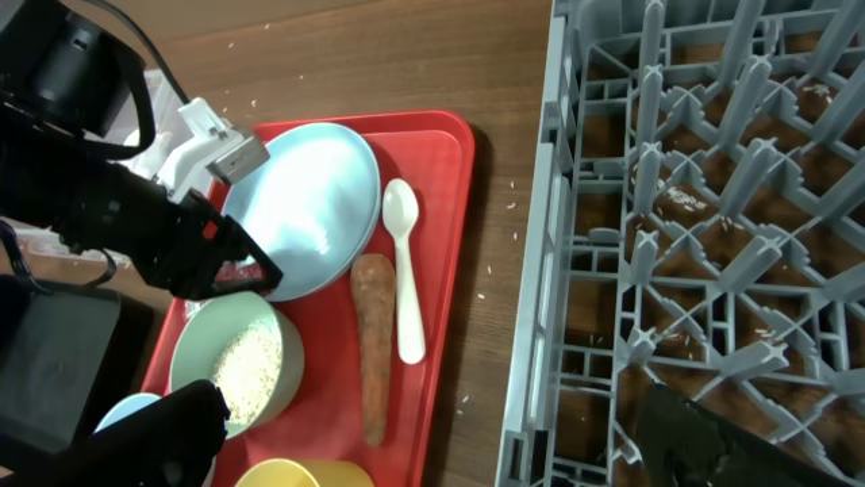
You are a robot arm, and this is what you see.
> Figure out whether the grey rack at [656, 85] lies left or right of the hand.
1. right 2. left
1
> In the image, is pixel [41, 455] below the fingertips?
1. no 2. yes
2
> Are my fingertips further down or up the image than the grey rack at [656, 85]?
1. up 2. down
2
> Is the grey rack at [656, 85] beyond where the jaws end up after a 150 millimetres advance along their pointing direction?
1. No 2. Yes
2
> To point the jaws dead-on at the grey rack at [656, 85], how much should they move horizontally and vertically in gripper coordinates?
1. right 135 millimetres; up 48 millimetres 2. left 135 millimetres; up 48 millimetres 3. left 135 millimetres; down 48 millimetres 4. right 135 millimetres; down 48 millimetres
1
